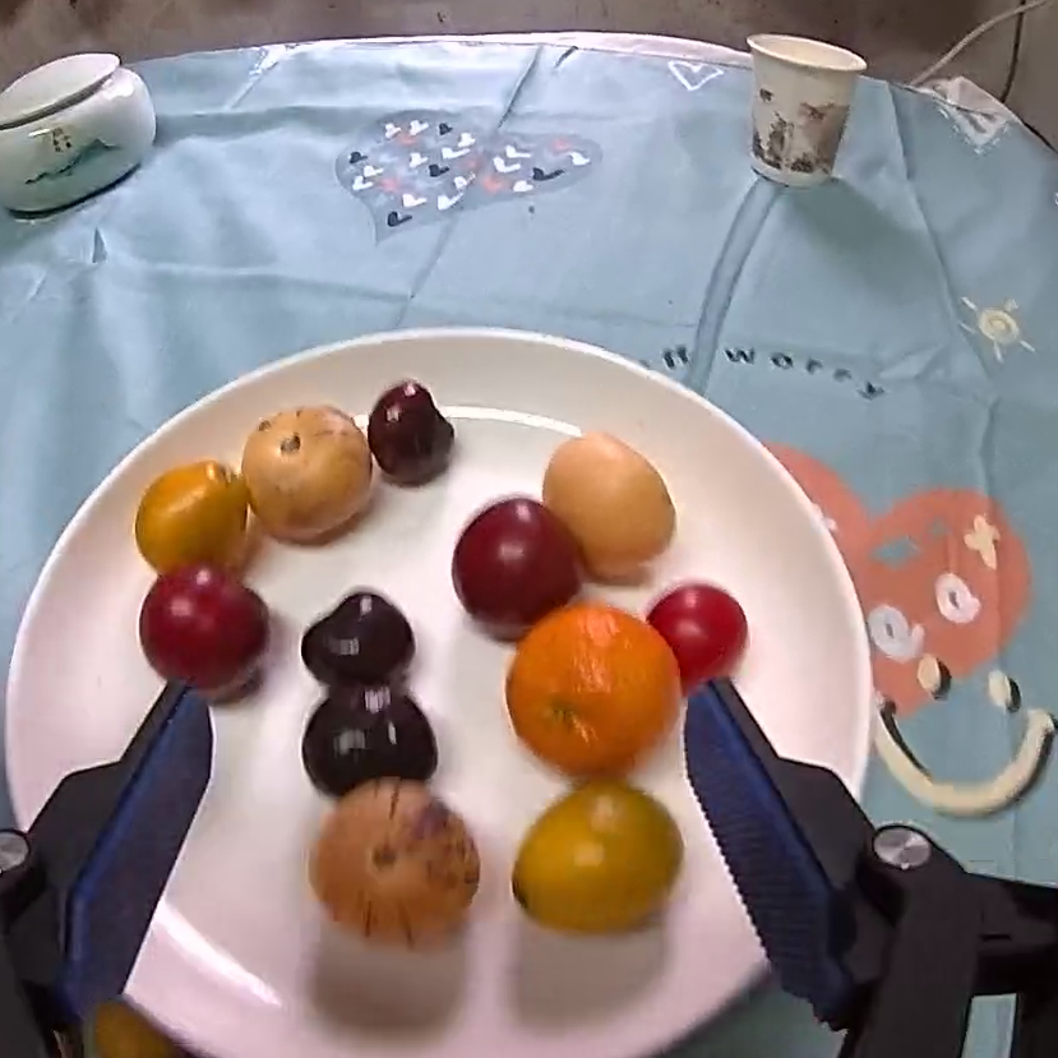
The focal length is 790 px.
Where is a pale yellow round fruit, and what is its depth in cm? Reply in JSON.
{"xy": [601, 488], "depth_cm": 22.9}
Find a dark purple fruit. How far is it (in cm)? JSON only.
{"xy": [410, 435], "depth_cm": 26.9}
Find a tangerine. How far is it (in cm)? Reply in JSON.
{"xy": [594, 689], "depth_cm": 18.5}
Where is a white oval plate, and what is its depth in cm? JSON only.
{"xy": [523, 1012], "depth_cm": 16.5}
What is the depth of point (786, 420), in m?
0.30
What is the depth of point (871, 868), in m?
0.07
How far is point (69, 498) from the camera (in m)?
0.30
